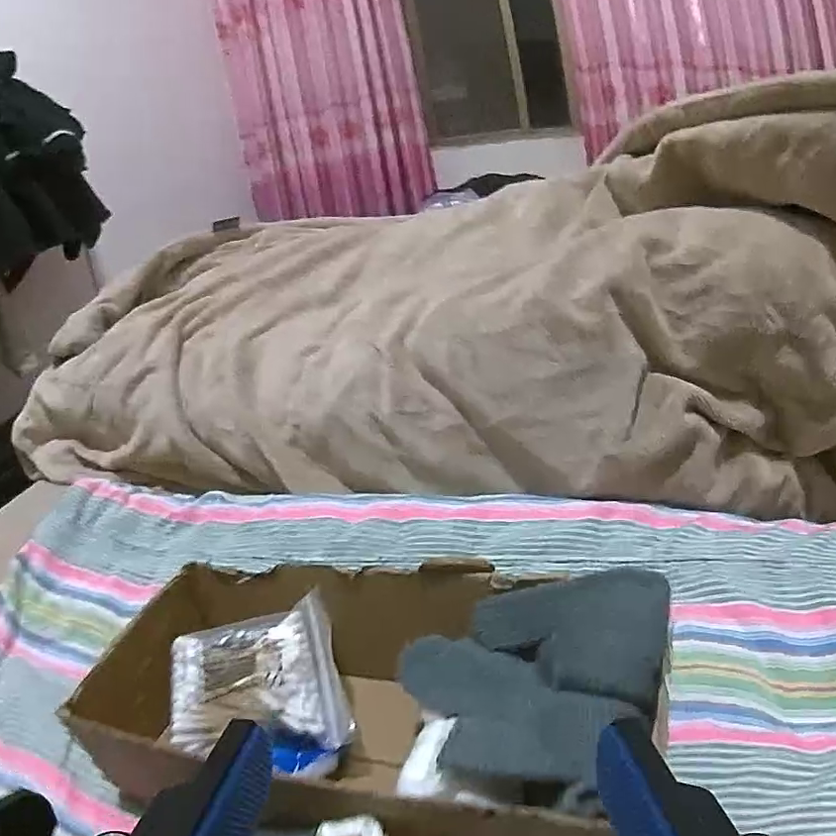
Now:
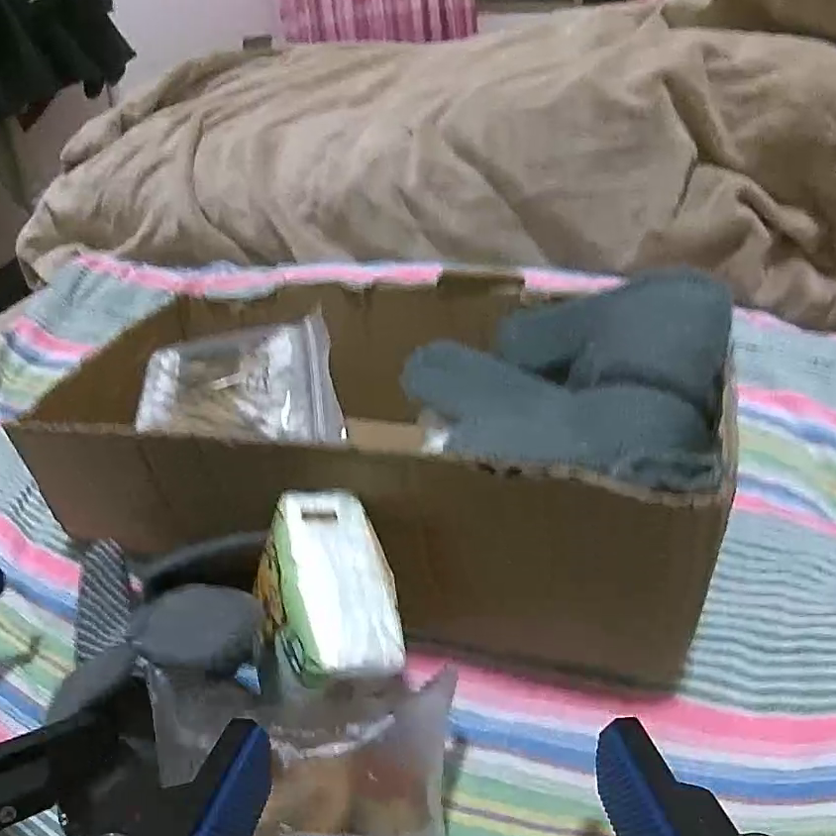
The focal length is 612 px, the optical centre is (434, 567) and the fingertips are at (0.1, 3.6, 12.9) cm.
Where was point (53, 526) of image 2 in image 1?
[102, 778]
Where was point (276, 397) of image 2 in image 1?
[292, 688]
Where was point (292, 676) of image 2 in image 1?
out of view
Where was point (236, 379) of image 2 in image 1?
[256, 675]
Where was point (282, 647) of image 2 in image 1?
out of view
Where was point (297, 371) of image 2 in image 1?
[306, 661]
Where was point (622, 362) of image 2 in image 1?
[577, 673]
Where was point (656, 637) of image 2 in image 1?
out of view
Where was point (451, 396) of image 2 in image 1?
[438, 695]
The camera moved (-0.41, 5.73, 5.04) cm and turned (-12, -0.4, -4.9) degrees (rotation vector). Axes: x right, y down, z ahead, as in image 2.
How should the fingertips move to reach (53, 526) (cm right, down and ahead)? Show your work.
Match in image 1: (102, 778)
Lens distortion: too large to triangulate
Depth by eye ≈ 25.5 cm
Right of the camera ≈ -18.5 cm
Down from the camera ≈ -2.0 cm
Offset = (right, down, depth) - fingertips = (-18.5, -2.0, 25.5) - (0.1, 3.6, 12.9) = (-18.6, -5.6, 12.6) cm
Between the fingers? no
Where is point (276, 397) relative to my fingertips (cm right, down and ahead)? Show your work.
Match in image 1: (292, 688)
Lens distortion: too large to triangulate
Depth by eye ≈ 22.0 cm
Right of the camera ≈ -6.0 cm
Down from the camera ≈ -6.4 cm
Offset = (right, down, depth) - fingertips = (-6.0, -6.4, 22.0) - (0.1, 3.6, 12.9) = (-6.1, -10.0, 9.1) cm
Between the fingers? no
